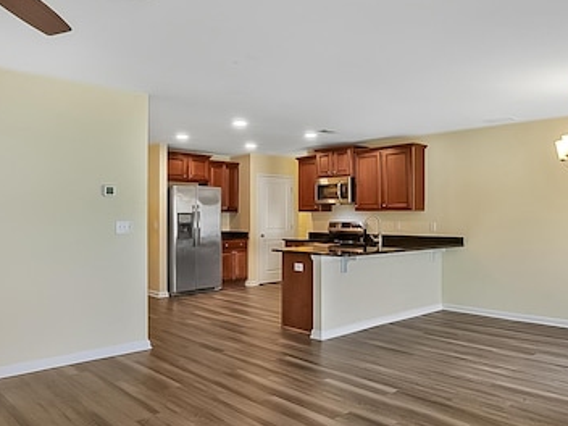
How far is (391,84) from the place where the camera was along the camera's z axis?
4198 mm

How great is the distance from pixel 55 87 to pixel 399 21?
303 cm

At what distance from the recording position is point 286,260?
18.5 ft

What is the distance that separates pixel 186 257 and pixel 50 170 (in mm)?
3800

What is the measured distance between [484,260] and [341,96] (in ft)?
9.95

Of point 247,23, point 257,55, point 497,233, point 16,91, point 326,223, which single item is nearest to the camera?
point 247,23

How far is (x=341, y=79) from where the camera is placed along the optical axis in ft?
13.4

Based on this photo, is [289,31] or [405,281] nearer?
[289,31]

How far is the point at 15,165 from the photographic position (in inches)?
164

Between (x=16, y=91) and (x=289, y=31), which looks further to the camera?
(x=16, y=91)

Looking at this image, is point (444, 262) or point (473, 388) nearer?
point (473, 388)

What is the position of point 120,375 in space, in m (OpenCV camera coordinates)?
(-1.30, 1.30, 4.07)

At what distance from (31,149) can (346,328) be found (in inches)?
136

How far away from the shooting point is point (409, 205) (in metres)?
6.75

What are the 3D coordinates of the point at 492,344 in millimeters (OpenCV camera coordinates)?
(2091, 1311, 4706)

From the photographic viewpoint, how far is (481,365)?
406 cm

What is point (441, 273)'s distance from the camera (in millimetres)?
6534

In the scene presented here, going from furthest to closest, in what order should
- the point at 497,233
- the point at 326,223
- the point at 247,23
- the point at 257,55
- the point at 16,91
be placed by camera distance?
the point at 326,223, the point at 497,233, the point at 16,91, the point at 257,55, the point at 247,23

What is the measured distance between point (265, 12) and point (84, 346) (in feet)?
11.0

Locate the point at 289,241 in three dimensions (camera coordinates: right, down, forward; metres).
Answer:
(0.11, 0.44, 7.66)

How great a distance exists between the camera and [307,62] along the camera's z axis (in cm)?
364

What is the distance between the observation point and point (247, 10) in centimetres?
274

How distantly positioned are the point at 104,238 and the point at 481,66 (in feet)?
11.7
